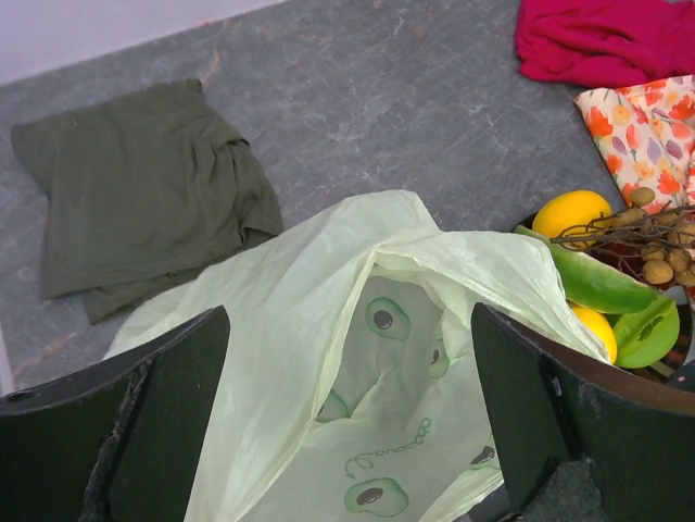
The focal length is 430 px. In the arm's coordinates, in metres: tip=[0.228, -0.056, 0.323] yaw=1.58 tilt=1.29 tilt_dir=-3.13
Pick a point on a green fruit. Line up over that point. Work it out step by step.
Green fruit: pixel (594, 285)
Going straight down, the gripper lands at: (346, 401)
Gap right in the picture ≈ 0.229 m
Gap up in the picture ≈ 0.093 m
Picture right, in the arm's axes = (cos(yaw), sin(yaw)) = (cos(1.58), sin(1.58)) = (-0.009, 1.000)
Picture up, in the arm's axes = (-sin(yaw), cos(yaw)) = (-1.000, -0.009)
Move = gap right × picture right + gap up × picture up = 0.229 × (-0.009, 1.000) + 0.093 × (-1.000, -0.009) = (-0.095, 0.228) m
Goal = tip + move = (0.228, -0.056) + (-0.095, 0.228) = (0.133, 0.172) m
Distance to move = √((-0.095)² + 0.228²) = 0.247 m
Lined up before the move (within 0.02 m)? 0.247 ≥ 0.02, so no
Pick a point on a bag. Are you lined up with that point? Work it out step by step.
Bag: pixel (349, 418)
Going straight down, the gripper lands at: (346, 401)
Gap right in the picture ≈ 0.004 m
Gap up in the picture ≈ -0.017 m
Picture right, in the arm's axes = (cos(yaw), sin(yaw)) = (cos(1.58), sin(1.58)) = (-0.009, 1.000)
Picture up, in the arm's axes = (-sin(yaw), cos(yaw)) = (-1.000, -0.009)
Move = gap right × picture right + gap up × picture up = 0.004 × (-0.009, 1.000) + (-0.017) × (-1.000, -0.009) = (0.017, 0.004) m
Goal = tip + move = (0.228, -0.056) + (0.017, 0.004) = (0.245, -0.052) m
Distance to move = √(0.017² + 0.004²) = 0.017 m
Lined up (within 0.02 m)? 0.017 < 0.02, so yes
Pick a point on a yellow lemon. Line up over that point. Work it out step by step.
Yellow lemon: pixel (576, 207)
Going straight down, the gripper lands at: (346, 401)
Gap right in the picture ≈ 0.242 m
Gap up in the picture ≈ 0.189 m
Picture right, in the arm's axes = (cos(yaw), sin(yaw)) = (cos(1.58), sin(1.58)) = (-0.009, 1.000)
Picture up, in the arm's axes = (-sin(yaw), cos(yaw)) = (-1.000, -0.009)
Move = gap right × picture right + gap up × picture up = 0.242 × (-0.009, 1.000) + 0.189 × (-1.000, -0.009) = (-0.191, 0.240) m
Goal = tip + move = (0.228, -0.056) + (-0.191, 0.240) = (0.037, 0.184) m
Distance to move = √((-0.191)² + 0.240²) = 0.307 m
Lined up before the move (within 0.02 m)? 0.307 ≥ 0.02, so no
